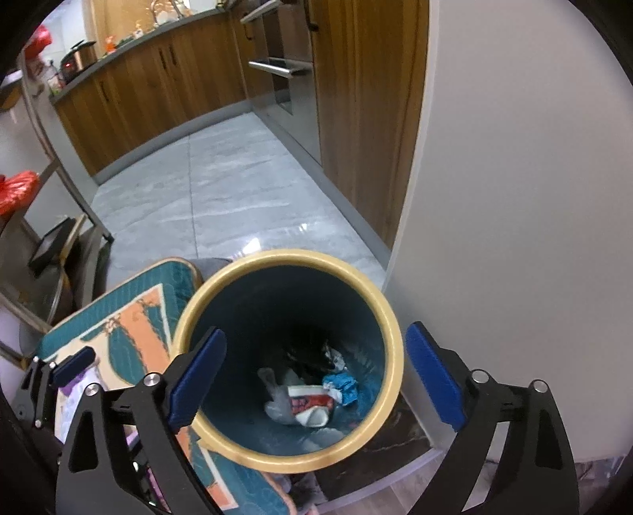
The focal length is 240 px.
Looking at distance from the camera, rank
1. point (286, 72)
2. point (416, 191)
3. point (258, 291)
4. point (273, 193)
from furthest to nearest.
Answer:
point (273, 193), point (286, 72), point (258, 291), point (416, 191)

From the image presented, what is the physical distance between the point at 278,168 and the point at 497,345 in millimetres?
887

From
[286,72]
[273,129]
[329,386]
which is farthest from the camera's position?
[273,129]

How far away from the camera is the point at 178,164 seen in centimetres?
102.0

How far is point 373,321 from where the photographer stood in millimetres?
262

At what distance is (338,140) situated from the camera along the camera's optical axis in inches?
19.37

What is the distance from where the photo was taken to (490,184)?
0.366 ft

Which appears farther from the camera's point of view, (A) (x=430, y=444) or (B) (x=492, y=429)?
(A) (x=430, y=444)

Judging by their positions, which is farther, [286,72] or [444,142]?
[286,72]

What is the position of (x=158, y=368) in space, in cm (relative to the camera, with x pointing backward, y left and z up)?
(-24.8, 20.9, -14.0)

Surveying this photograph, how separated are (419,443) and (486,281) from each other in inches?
15.72

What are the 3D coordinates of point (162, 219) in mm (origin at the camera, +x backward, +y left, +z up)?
(-778, 586, 161)

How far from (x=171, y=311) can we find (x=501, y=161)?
385 millimetres

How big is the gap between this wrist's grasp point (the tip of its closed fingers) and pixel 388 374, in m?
0.127

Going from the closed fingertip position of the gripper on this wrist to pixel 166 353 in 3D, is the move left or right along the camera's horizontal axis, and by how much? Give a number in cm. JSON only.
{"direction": "left", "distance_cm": 19.8}

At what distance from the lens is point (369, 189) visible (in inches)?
18.41

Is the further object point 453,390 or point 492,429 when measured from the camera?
point 453,390

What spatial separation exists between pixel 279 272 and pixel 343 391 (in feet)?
0.752

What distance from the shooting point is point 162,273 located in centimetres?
33.3

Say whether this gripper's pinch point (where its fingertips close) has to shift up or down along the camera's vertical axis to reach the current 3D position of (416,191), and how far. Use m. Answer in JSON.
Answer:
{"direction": "up", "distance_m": 0.095}

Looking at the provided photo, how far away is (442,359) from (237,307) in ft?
0.965

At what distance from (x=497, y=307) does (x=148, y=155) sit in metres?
1.763

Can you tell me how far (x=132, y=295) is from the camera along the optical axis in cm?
31.3

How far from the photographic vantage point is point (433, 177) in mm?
157

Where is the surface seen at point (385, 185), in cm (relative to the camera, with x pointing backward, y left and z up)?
(-40.8, -12.1, 13.6)

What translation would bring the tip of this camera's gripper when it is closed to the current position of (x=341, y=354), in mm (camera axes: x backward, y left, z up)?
(-294, -43, -133)

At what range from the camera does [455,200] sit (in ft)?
0.477
